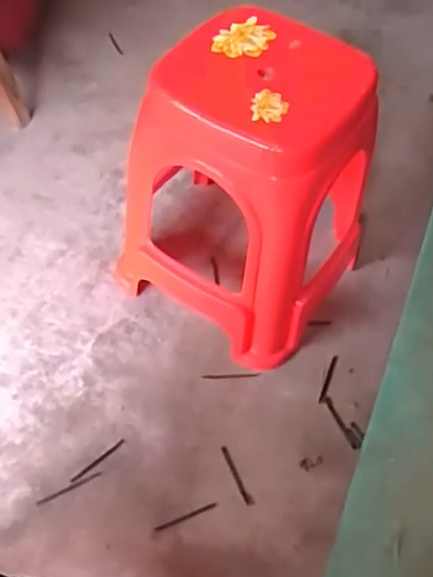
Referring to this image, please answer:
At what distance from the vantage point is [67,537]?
3.290ft

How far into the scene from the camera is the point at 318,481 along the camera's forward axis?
3.518ft

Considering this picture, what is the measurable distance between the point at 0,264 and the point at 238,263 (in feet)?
1.567

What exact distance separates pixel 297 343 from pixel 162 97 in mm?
513

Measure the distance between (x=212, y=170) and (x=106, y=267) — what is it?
444mm

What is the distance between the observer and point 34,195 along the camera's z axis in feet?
4.613

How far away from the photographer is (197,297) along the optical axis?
1.133 metres

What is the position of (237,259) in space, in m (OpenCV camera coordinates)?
(0.042, -0.058, 1.287)

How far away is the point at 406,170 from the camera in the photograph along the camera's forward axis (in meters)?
1.457

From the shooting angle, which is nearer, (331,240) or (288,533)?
(288,533)

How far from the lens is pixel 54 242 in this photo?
4.425 feet

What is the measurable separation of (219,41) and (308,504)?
737mm

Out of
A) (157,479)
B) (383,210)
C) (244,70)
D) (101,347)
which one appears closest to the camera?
(244,70)

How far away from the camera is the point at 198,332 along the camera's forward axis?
1.224m

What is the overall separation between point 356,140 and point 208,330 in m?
0.467

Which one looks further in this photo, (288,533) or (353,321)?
(353,321)

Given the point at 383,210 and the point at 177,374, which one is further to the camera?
the point at 383,210

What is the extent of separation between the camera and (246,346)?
1.166 m

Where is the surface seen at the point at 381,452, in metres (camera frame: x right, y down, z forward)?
(0.122, 0.122, 0.485)

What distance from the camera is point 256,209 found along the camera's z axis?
963 millimetres

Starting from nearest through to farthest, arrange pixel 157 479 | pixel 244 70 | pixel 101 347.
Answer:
1. pixel 244 70
2. pixel 157 479
3. pixel 101 347

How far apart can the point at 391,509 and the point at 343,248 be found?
67.1 centimetres

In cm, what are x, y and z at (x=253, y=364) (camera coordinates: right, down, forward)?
(6.7, 13.7, 118.2)
